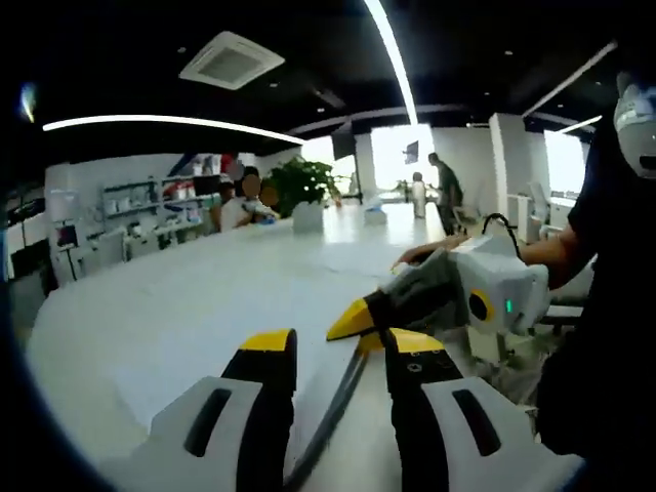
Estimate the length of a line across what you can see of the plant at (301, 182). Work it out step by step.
Real size ≈ 23.3 cm
Edge pixels: (278, 192), (330, 170)
Apparent size = √((330 − 278)² + (192 − 170)²) = 56 px
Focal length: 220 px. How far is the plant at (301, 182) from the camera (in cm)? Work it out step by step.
Depth = focal length × real size ÷ apparent size = 220 × 23.3 ÷ 56 = 91.5 cm
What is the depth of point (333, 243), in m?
0.693
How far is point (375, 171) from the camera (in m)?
5.667
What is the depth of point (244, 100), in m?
3.194
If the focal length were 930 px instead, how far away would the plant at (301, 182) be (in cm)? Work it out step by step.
Depth = focal length × real size ÷ apparent size = 930 × 23.3 ÷ 56 = 386.9 cm
